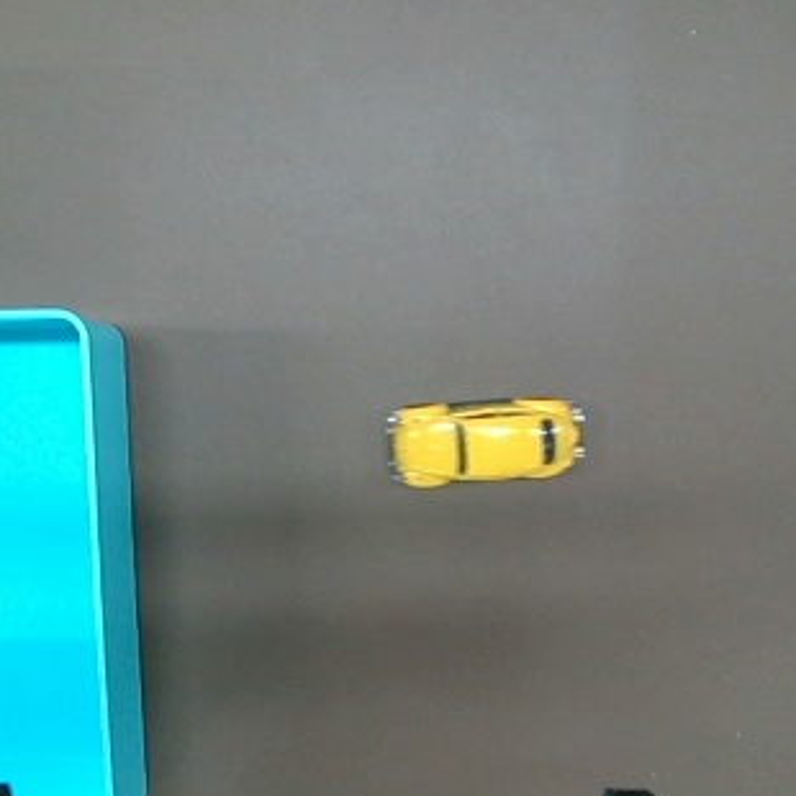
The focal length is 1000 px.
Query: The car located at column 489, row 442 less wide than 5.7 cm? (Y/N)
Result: Y
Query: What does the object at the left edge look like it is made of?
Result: It looks like it is made of plastic.
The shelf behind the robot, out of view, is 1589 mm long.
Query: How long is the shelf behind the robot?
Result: The shelf is 1589 mm long.
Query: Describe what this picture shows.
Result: A yellow toy car sits on a plain grey-brown surface, with part of a bright blue tray at the left edge.
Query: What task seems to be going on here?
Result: Probably picking up a toy car
